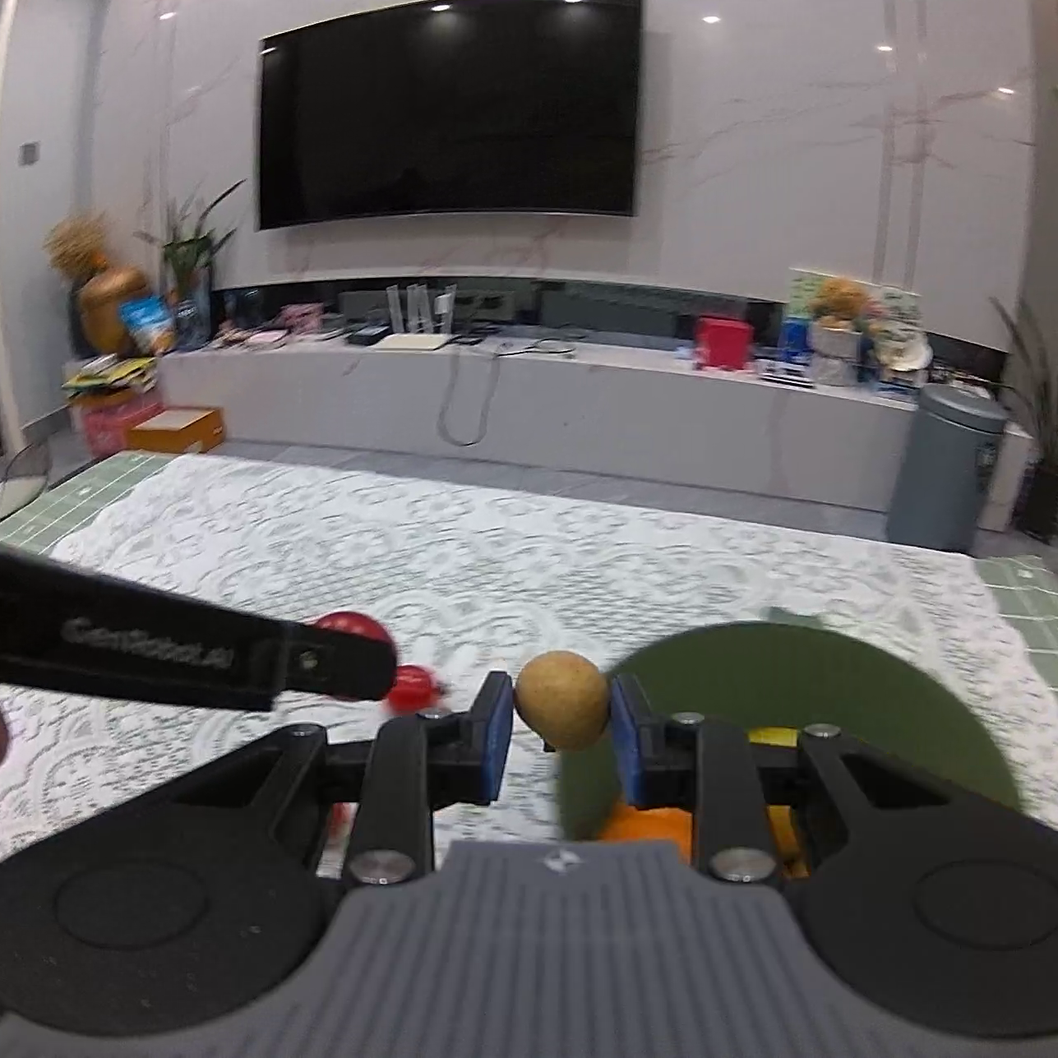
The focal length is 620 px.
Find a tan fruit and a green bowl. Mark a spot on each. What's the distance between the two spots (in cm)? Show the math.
Tan fruit: at (561, 699), depth ~ 13.7 cm
Green bowl: at (861, 697), depth ~ 26.9 cm
Offset in the image plane ~ 15.1 cm
Depth offset = 26.9 - 13.7 = 13.2 cm
Distance = sqrt(offset in the image plane**2 + depth offset**2) = sqrt(15.1**2 + 13.2**2) = 20.1 cm
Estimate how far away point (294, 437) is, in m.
1.79
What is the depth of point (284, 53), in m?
1.32
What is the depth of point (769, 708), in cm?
28.7
